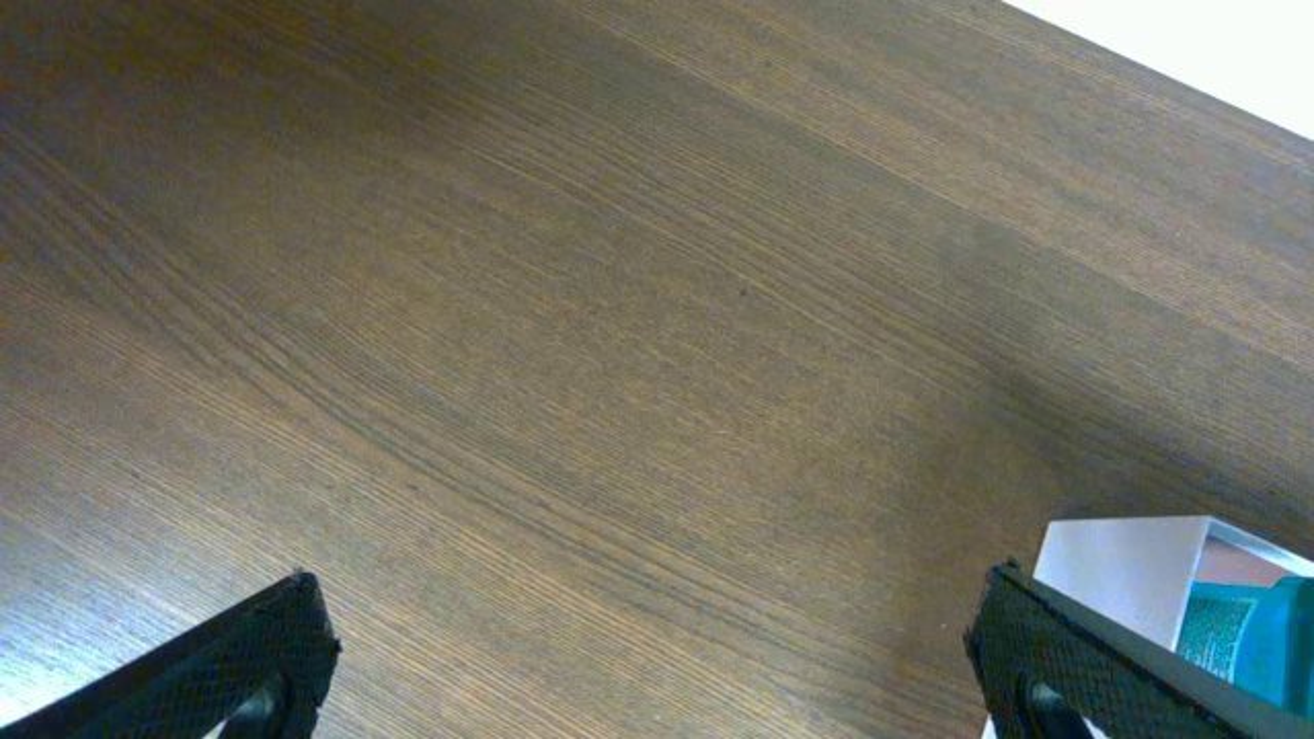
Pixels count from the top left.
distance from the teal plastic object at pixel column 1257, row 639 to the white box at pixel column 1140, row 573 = 4 cm
